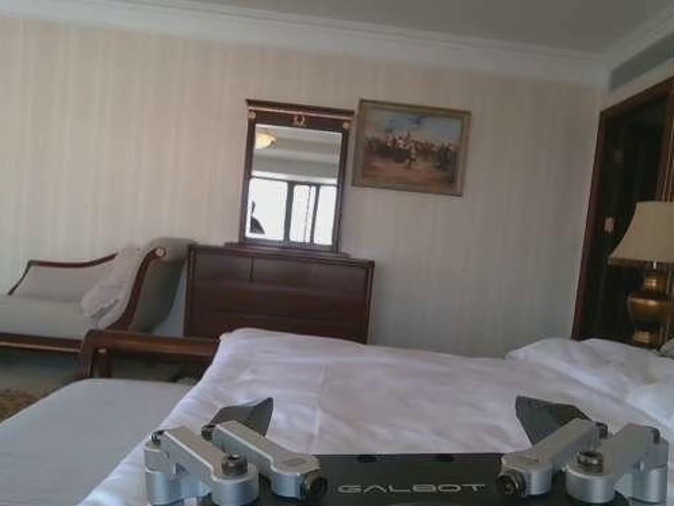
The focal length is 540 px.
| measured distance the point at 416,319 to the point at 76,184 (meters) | 2.56 |
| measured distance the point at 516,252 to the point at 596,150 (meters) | 0.92 |
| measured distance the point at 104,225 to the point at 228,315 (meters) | 1.19 |
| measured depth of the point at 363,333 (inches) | 133 |
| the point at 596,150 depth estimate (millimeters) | 3781 |
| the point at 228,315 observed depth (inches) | 132 |
